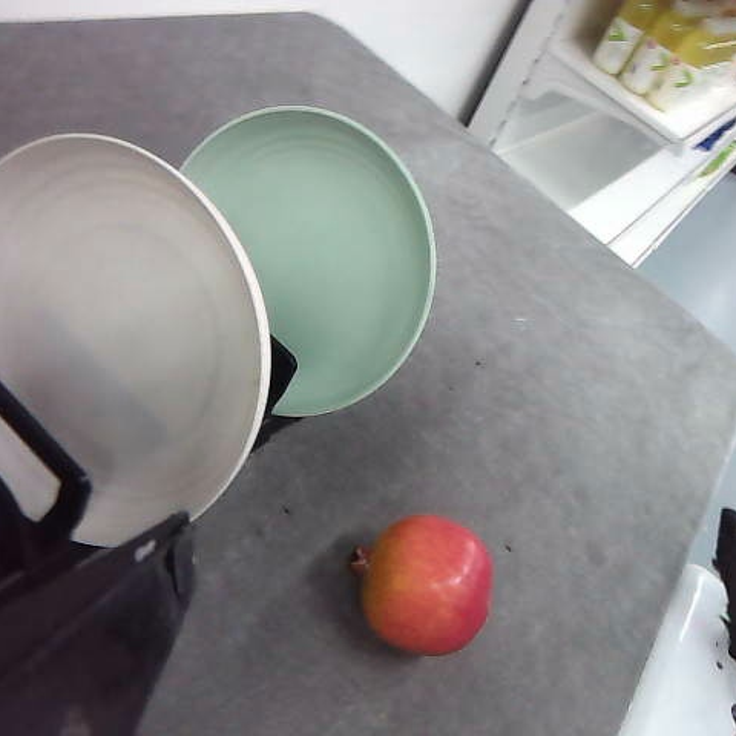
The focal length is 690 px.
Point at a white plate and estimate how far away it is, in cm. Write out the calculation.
Pixel: (105, 290)
Edges: (13, 152), (218, 493)
Apparent size = √((218 − 13)² + (493 − 152)²) = 398 px
Real size ≈ 20.3 cm
Distance = focal length × real size ÷ apparent size = 690 × 20.3 ÷ 398 = 35.2 cm
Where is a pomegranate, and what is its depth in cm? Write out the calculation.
Pixel: (425, 574)
Edges: (407, 517), (446, 652)
Apparent size = √((446 − 407)² + (652 − 517)²) = 141 px
Real size ≈ 8.1 cm
Distance = focal length × real size ÷ apparent size = 690 × 8.1 ÷ 141 = 39.6 cm
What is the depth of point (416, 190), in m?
0.439
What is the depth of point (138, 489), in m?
0.375
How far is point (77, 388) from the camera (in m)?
0.387
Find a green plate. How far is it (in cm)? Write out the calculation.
Pixel: (322, 206)
Edges: (272, 108), (379, 384)
Apparent size = √((379 − 272)² + (384 − 108)²) = 296 px
Real size ≈ 19.6 cm
Distance = focal length × real size ÷ apparent size = 690 × 19.6 ÷ 296 = 45.7 cm
